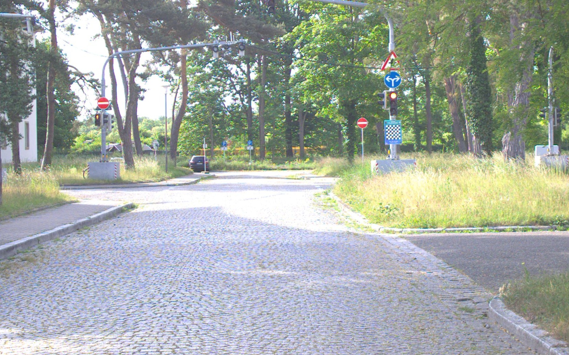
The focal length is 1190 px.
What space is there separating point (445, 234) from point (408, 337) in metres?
12.4

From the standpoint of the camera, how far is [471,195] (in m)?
23.3

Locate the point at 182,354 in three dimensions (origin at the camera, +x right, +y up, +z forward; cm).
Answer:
(-76, -132, 891)

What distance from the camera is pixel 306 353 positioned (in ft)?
29.5

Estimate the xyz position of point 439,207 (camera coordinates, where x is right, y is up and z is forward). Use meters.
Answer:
(3.07, -0.59, 23.57)

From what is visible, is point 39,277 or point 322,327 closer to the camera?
point 322,327

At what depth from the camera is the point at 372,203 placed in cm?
2891

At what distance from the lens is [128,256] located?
1747 centimetres

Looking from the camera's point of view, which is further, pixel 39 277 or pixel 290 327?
pixel 39 277

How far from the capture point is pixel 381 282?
46.2 ft

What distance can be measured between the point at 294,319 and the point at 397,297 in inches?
82.5

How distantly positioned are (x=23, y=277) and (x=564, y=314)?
25.4ft

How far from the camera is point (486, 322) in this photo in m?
11.0

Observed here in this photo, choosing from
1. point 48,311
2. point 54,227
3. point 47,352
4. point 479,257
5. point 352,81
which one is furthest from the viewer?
point 352,81

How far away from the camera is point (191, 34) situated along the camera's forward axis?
63559 mm

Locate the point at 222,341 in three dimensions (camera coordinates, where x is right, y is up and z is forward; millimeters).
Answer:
(-494, -1303, 9489)

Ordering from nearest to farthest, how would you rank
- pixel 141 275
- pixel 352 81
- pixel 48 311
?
pixel 48 311
pixel 141 275
pixel 352 81

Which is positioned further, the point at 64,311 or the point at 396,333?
the point at 64,311

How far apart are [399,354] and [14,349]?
9.88 ft

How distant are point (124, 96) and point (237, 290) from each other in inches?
2101

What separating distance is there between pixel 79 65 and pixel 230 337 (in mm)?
55404

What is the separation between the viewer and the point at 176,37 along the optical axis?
60.8 meters

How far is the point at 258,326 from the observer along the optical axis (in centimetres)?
1035
